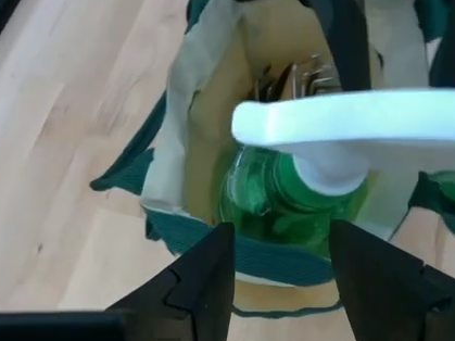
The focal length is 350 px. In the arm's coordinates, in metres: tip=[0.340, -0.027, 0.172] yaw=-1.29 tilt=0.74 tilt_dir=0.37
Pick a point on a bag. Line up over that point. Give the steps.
Bag: at (260, 32)
Where the gripper would land: (279, 282)
Gap right in the image ≈ -0.008 m
Gap up in the image ≈ 0.152 m
Image right, in the arm's axes = (cos(yaw), sin(yaw)) = (cos(-1.29), sin(-1.29)) = (0.277, -0.961)
Image up, in the arm's axes = (-sin(yaw), cos(yaw)) = (0.961, 0.277)
Move = gap right · image right + gap up · image up = -0.008 · (0.277, -0.961) + 0.152 · (0.961, 0.277) = (0.144, 0.050) m
New position = tip + move = (0.340, -0.027) + (0.144, 0.050) = (0.484, 0.023) m
Length of the move = √(0.144² + 0.050²) = 0.152 m
Lined up before moving (within 0.02 m)? 0.152 ≥ 0.02, so no
